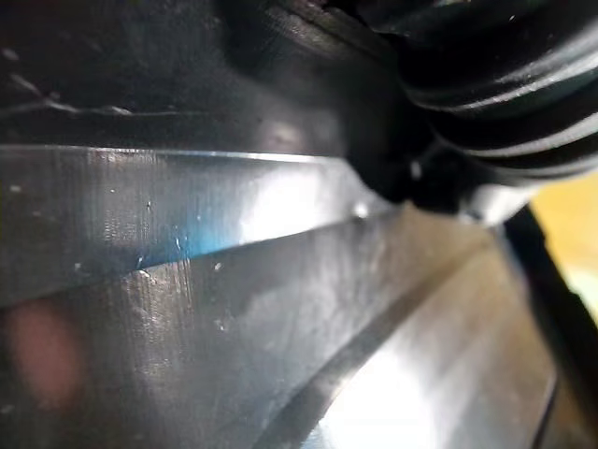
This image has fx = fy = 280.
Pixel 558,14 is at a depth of 42 millimetres.
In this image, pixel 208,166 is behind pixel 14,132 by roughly 23 millimetres.
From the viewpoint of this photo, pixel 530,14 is 57 millimetres away.
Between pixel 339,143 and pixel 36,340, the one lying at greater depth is pixel 339,143.
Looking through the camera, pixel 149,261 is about 62 millimetres away.
